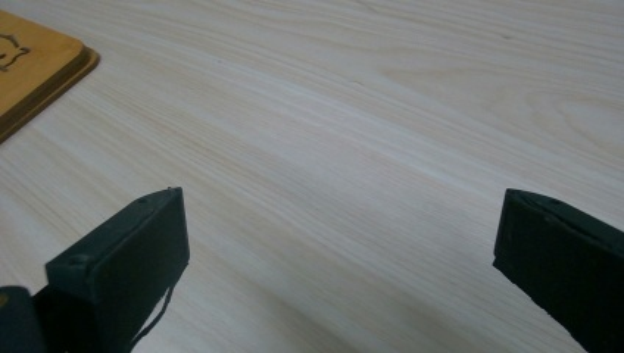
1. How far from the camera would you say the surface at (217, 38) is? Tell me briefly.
Looking through the camera, the surface at (217, 38) is about 22.0 cm away.
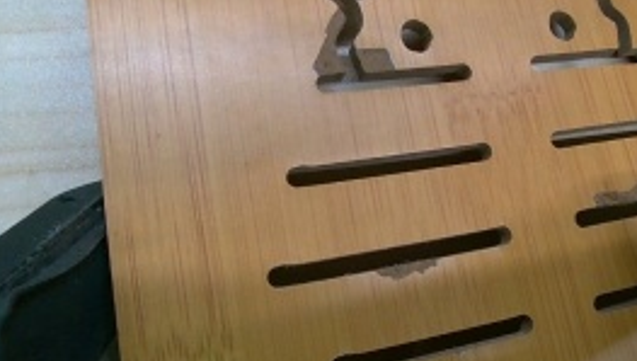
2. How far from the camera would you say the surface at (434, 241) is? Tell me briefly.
Looking through the camera, the surface at (434, 241) is about 8.1 cm away.
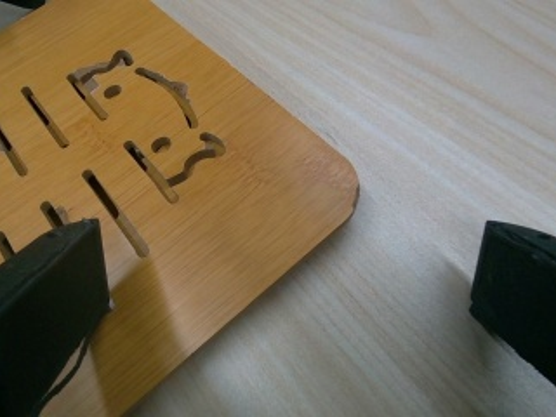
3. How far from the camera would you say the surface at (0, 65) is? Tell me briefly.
Looking through the camera, the surface at (0, 65) is about 12.7 cm away.
